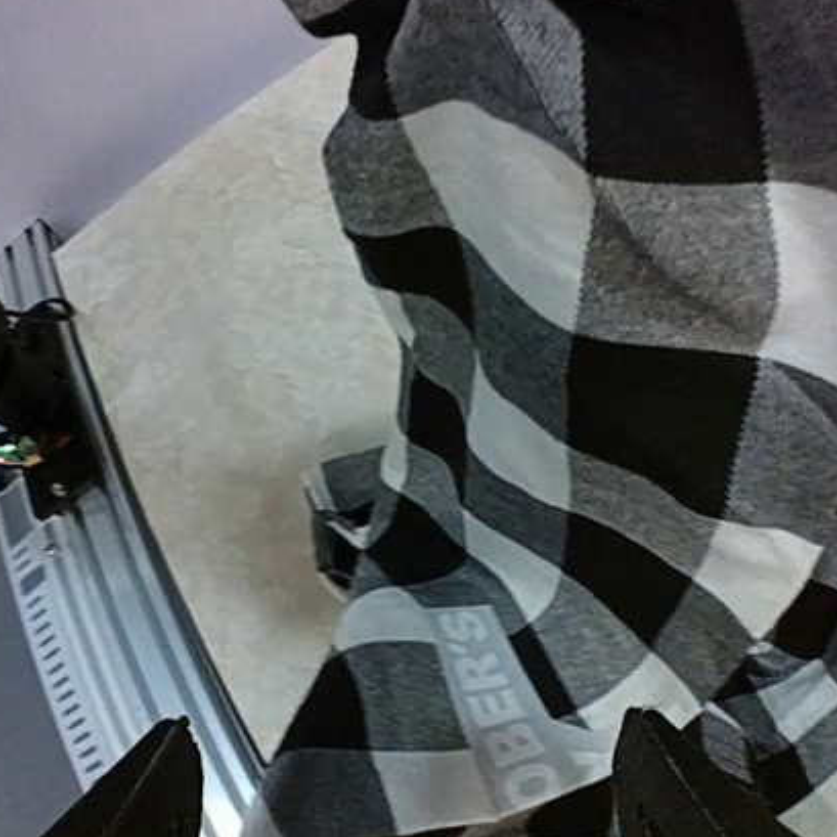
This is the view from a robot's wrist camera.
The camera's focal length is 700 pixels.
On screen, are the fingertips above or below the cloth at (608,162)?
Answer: Below.
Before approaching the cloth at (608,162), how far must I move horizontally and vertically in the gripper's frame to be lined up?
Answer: 3.0 cm right and 7.8 cm up.
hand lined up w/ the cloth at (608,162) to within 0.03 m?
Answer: Nope.
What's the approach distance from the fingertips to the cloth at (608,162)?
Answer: Approximately 4.1 cm.
